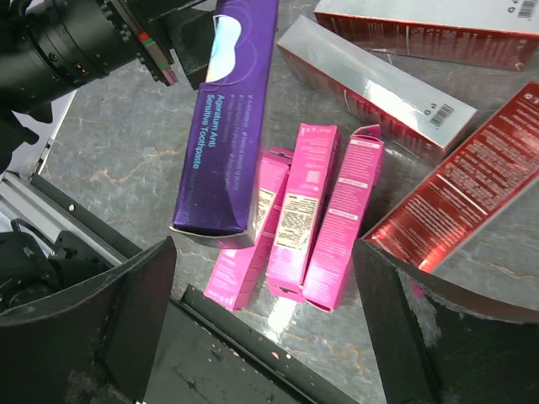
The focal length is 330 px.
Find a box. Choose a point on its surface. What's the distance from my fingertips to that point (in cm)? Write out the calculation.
Where the fingertips would meet: at (263, 248), depth ≈ 14.9 cm
Box: at (418, 117), depth ≈ 26.6 cm
Forward = object depth − fingertip depth = 26.6 − 14.9 = 11.7 cm
Right of the fingertips ≈ 12.4 cm
Down from the fingertips ≈ -9.0 cm
Distance = √(forward² + right² + down²) = √(11.7² + 12.4² + (-9.0)²) = 19.3 cm
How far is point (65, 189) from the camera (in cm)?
51.8
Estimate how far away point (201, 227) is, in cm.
15.9
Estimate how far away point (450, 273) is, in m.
0.289
